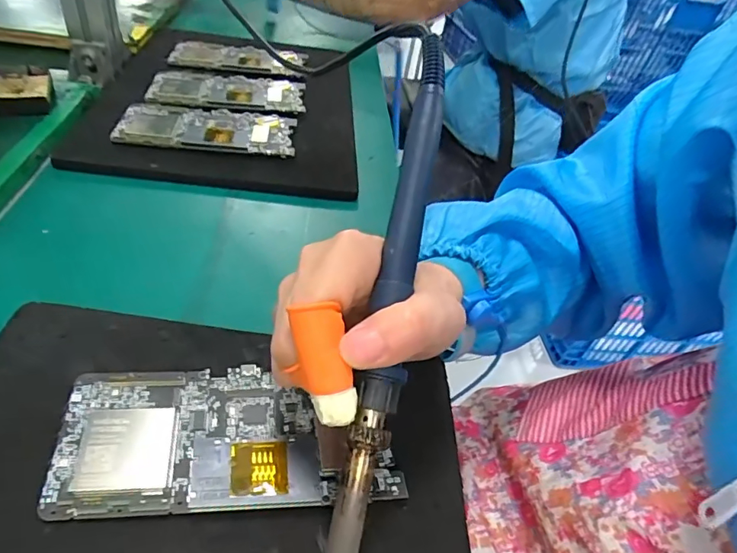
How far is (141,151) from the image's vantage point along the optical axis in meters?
0.391

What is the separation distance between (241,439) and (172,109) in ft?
1.146

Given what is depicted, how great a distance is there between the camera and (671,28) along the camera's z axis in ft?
4.683

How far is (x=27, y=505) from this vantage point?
0.179 meters

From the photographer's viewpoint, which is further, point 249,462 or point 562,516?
point 562,516

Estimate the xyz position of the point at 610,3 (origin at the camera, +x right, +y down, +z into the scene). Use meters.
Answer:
(0.349, -0.400, 0.788)

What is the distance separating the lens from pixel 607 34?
83.2 cm

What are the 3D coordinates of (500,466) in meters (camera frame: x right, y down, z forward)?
(0.103, 0.153, 0.389)

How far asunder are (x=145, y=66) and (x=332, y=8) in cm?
30.9

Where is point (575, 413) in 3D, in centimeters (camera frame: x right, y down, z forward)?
(14.9, 10.2, 36.8)

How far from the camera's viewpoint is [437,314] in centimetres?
18.3

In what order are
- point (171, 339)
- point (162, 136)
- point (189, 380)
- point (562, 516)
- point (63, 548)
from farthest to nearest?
point (162, 136) > point (562, 516) > point (171, 339) > point (189, 380) > point (63, 548)

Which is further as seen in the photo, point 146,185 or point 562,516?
point 146,185

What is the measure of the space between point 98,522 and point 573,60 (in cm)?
87.6

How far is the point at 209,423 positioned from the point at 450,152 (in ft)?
2.596

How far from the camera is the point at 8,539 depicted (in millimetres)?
169

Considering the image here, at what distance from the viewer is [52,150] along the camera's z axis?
367mm

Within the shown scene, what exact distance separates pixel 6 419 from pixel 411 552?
197 mm

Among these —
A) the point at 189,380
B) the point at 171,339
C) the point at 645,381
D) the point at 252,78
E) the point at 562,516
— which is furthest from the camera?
the point at 252,78

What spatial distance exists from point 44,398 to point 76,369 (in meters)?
0.020

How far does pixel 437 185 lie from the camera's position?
36.12 inches

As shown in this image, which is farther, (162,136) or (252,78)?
(252,78)

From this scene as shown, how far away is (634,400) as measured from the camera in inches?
13.27
